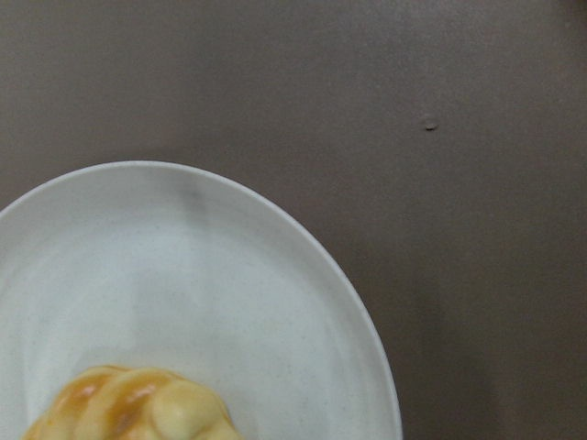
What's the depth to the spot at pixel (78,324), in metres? 0.189
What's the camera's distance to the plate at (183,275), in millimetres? 181
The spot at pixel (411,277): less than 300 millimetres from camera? yes
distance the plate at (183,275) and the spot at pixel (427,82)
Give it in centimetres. 12.8
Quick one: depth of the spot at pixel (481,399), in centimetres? 15.8
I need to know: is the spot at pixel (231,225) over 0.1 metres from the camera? yes
